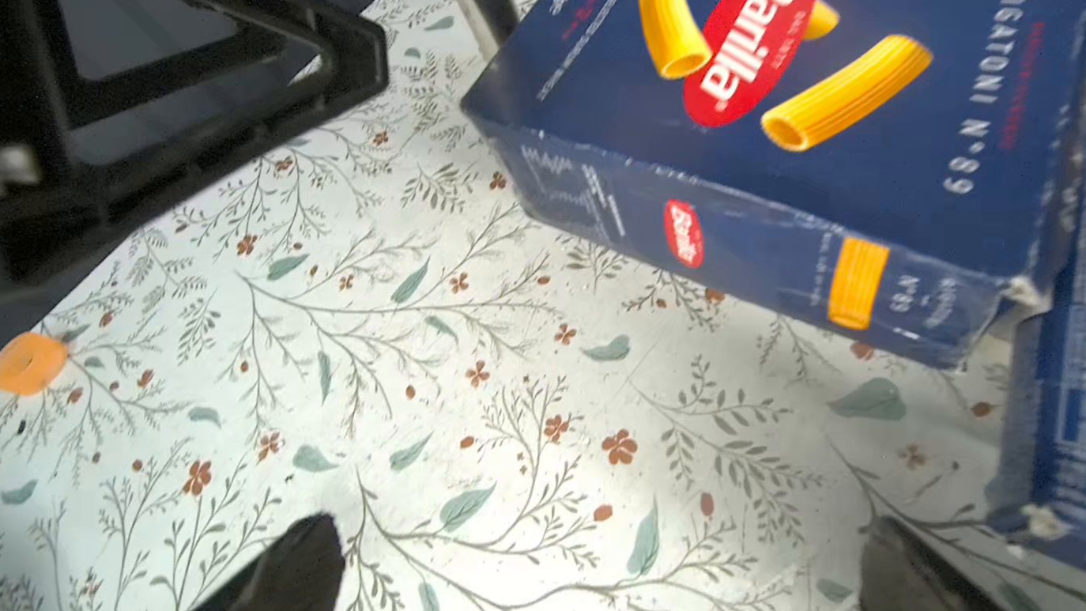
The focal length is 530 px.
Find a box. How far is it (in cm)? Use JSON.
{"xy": [877, 214], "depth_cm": 15.8}
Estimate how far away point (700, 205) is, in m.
0.190
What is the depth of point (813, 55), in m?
0.187
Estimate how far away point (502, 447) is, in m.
0.283
